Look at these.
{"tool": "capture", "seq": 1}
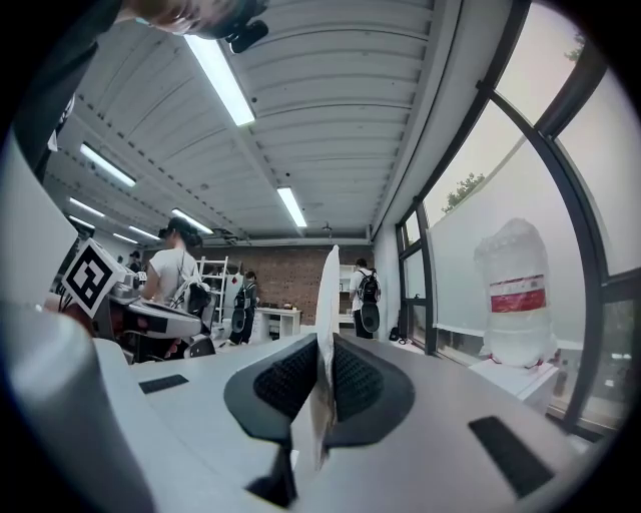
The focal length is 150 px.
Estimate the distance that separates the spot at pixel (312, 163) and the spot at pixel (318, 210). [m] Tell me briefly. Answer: About 1.27 meters.
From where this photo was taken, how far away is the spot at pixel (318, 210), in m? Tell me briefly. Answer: 3.22 meters from the camera.
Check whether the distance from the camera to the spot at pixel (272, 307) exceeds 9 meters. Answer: No
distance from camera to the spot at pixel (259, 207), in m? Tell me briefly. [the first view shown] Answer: 3.15 meters or so.
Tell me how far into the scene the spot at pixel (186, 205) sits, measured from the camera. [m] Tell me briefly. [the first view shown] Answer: 2.73 meters from the camera.
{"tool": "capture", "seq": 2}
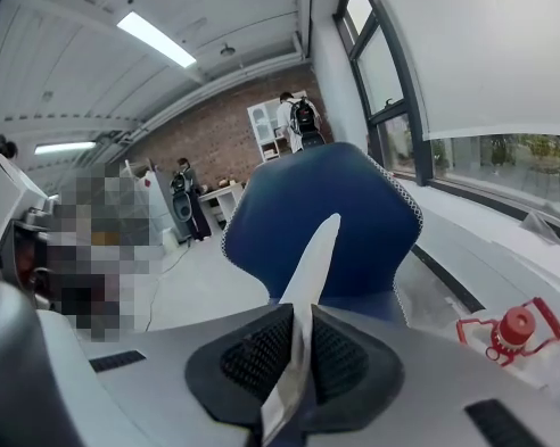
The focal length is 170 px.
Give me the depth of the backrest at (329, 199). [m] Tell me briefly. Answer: About 0.37 meters from the camera.
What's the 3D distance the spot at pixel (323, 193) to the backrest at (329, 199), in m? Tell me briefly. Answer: Just about 0.02 meters.
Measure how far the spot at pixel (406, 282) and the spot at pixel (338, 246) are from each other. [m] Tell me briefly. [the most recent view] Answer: About 0.91 meters apart.
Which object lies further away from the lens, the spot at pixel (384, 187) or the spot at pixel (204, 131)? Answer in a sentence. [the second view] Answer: It would be the spot at pixel (204, 131).
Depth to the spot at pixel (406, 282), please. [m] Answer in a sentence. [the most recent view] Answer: I'd estimate 0.90 meters.
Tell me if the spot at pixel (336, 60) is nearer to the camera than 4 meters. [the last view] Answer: Yes
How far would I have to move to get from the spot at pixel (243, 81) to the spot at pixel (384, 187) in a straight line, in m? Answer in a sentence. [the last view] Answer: They're about 3.60 meters apart.
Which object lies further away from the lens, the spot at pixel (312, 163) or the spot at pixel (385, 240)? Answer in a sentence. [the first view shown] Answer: The spot at pixel (385, 240) is the more distant one.
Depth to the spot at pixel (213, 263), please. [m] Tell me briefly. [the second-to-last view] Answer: Estimated at 3.94 meters.
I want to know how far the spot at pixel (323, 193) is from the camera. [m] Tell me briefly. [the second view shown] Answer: Approximately 0.37 meters.
